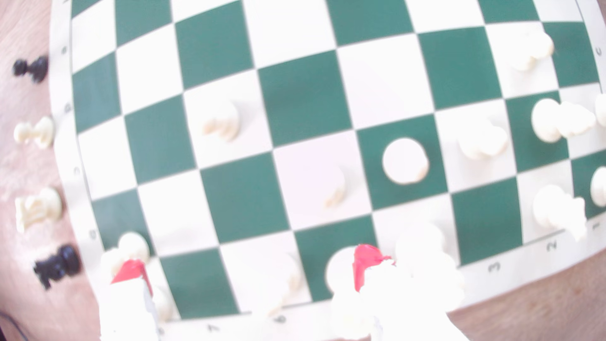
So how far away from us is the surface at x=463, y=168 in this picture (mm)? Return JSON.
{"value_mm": 167}

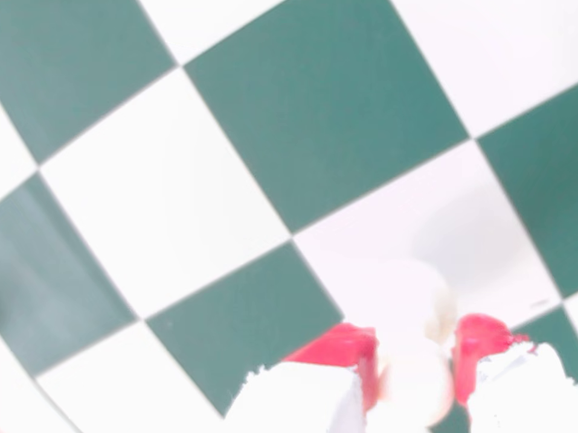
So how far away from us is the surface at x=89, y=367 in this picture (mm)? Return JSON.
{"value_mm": 155}

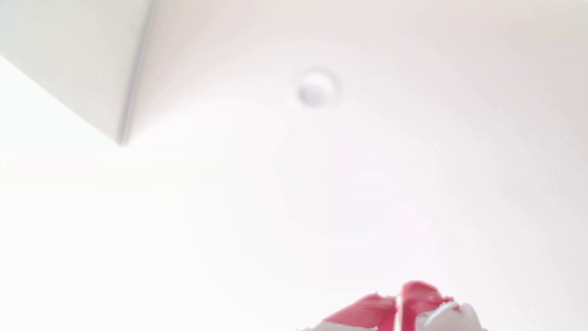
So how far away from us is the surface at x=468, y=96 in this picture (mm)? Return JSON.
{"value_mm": 537}

